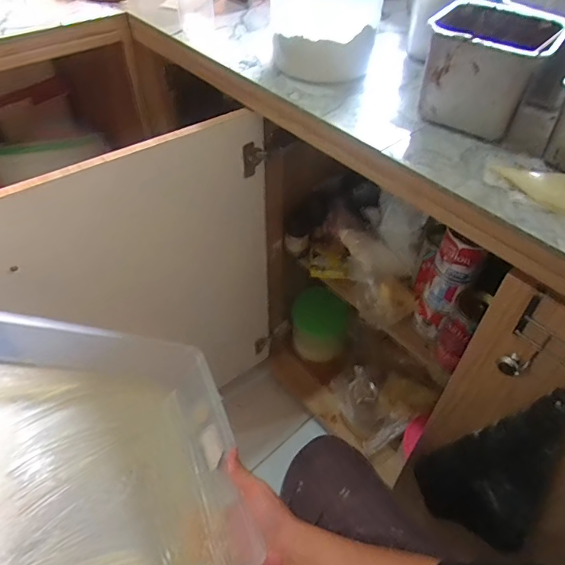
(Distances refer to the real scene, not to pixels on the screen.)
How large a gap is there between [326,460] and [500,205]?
1.276 feet

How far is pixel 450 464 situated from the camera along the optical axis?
63.8cm

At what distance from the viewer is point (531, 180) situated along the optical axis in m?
0.451

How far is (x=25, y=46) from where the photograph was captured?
728 mm

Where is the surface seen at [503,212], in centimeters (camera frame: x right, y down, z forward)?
(22.0, -7.0, 42.9)

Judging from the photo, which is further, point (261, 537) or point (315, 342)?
point (315, 342)

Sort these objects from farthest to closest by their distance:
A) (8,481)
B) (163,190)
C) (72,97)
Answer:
(72,97)
(163,190)
(8,481)

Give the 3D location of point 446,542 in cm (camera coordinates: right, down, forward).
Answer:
(26.0, 41.2, 71.1)

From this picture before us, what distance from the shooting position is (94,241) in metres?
0.855

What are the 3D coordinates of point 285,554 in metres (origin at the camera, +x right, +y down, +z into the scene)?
(0.004, 0.275, 0.462)

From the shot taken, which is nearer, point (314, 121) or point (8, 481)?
point (8, 481)

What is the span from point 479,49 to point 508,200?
16.5 cm

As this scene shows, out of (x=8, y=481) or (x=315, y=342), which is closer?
(x=8, y=481)

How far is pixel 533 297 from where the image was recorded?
44.4 centimetres

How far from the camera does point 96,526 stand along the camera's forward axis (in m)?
0.453

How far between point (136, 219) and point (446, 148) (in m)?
0.584

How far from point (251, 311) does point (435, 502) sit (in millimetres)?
527

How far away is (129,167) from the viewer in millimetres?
792

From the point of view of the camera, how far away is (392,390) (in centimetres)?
105.7

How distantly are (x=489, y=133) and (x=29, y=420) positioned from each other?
599 millimetres

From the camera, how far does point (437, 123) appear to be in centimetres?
53.8

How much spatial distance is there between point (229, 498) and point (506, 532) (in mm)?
384

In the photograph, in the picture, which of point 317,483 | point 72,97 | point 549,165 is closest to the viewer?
point 549,165
